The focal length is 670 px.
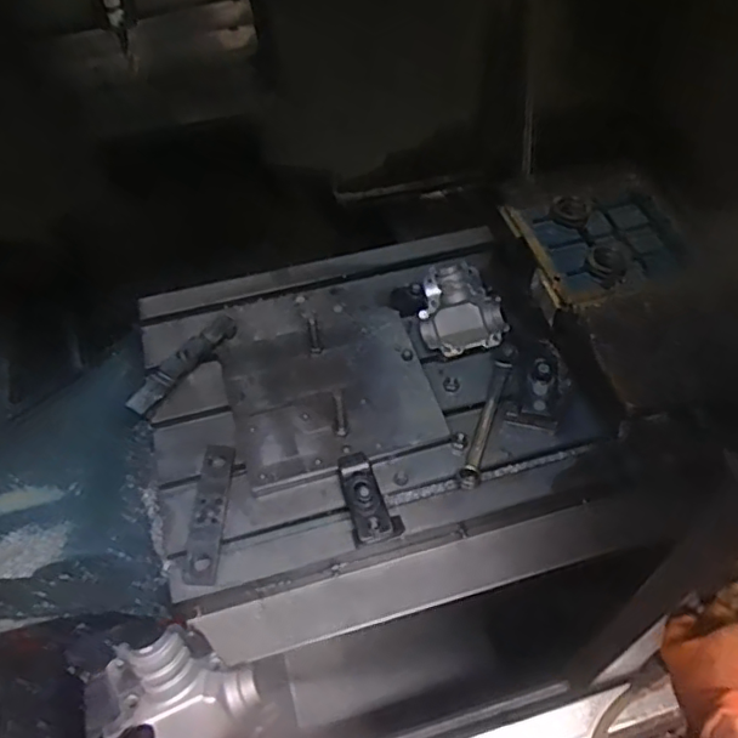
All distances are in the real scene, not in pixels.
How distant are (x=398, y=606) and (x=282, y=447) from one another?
281mm

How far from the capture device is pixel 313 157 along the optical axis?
177.4cm

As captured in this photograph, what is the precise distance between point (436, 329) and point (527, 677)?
21.88 inches

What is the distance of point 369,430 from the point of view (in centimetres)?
100.4

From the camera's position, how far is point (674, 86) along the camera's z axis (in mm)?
1672

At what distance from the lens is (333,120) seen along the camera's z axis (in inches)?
68.15

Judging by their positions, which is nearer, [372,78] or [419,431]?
[419,431]

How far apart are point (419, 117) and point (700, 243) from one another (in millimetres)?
820

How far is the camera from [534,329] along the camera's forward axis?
1.144 metres

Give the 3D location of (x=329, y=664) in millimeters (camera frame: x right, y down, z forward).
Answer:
(-62, 465, 1062)

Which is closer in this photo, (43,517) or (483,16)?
(43,517)

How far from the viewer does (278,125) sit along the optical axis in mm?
1645

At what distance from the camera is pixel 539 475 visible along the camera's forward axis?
3.235 feet

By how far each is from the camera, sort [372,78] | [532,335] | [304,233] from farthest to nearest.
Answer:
[304,233] → [372,78] → [532,335]

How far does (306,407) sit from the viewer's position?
1.018 meters

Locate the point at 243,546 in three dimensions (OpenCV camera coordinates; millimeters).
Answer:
(-173, 245, 929)

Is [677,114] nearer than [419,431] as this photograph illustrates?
No

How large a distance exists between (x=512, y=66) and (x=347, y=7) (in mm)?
493

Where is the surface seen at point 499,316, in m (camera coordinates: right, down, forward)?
(0.214, -0.086, 1.103)

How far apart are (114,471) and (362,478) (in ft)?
1.495

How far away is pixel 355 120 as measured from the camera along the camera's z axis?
1.768 metres

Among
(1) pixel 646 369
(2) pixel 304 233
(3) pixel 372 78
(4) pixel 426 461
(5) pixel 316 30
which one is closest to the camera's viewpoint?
(1) pixel 646 369

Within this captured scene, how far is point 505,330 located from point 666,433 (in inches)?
11.42
